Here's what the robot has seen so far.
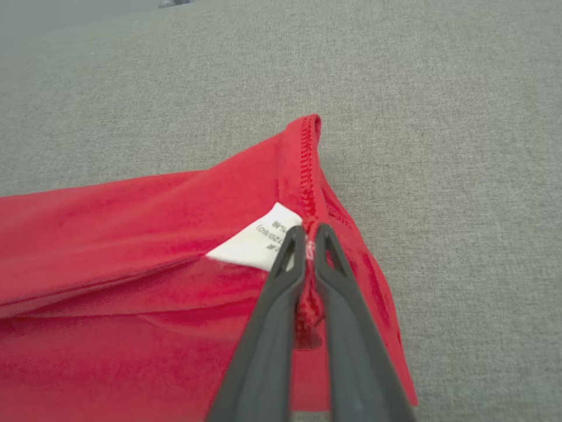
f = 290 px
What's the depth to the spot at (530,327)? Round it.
12 centimeters

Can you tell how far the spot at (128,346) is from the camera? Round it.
14 centimeters

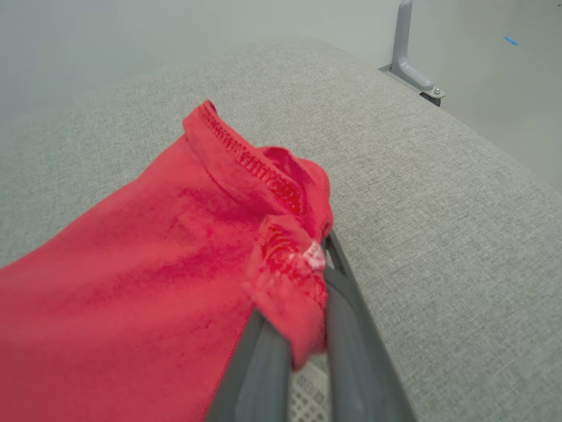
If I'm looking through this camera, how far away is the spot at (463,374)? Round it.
11 centimeters

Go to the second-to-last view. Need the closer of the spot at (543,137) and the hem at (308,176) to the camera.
The hem at (308,176)

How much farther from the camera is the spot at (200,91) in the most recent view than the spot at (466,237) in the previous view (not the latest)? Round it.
14 centimeters

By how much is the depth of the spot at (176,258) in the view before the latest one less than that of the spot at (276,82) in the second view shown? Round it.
14 centimeters

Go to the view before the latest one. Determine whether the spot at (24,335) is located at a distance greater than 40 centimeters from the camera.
No

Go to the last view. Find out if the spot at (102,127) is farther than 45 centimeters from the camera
No

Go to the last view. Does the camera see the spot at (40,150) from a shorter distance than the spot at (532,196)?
No

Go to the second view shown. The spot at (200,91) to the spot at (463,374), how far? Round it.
29 centimeters

